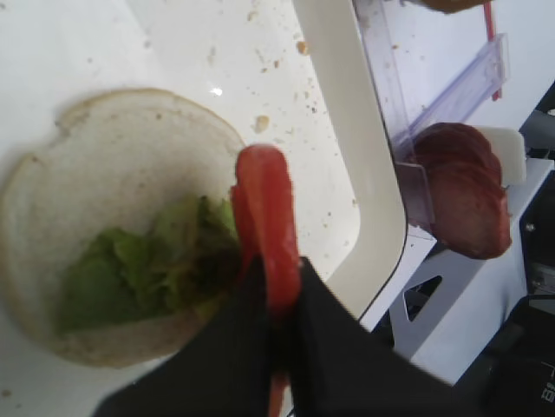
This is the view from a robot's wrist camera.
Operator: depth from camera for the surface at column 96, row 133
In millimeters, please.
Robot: The camera is 122 mm from the surface at column 96, row 133.
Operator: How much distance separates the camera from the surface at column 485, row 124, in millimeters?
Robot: That's 340 mm.
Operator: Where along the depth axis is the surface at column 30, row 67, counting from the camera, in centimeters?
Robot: The depth is 12 cm.
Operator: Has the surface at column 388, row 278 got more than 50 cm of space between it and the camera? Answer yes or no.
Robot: no
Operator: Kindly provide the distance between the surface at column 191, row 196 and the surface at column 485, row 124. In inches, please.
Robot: ~11 in
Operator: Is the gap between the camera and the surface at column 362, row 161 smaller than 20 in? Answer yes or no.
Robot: yes
